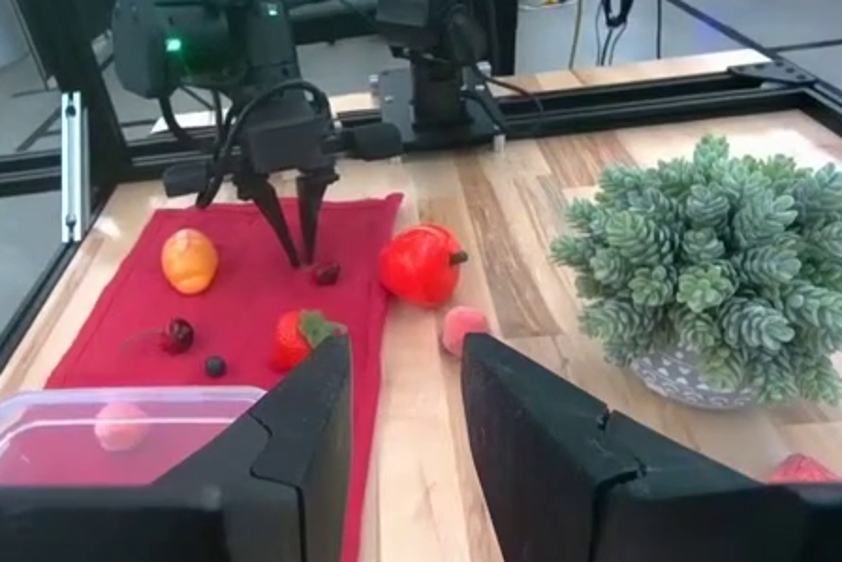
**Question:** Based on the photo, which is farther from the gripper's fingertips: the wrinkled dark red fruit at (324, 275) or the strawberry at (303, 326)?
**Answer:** The wrinkled dark red fruit

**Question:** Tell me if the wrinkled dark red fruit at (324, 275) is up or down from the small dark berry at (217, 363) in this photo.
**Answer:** Up

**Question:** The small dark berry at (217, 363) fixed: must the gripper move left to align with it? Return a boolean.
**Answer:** True

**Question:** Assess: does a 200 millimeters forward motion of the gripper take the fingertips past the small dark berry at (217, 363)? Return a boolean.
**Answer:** False

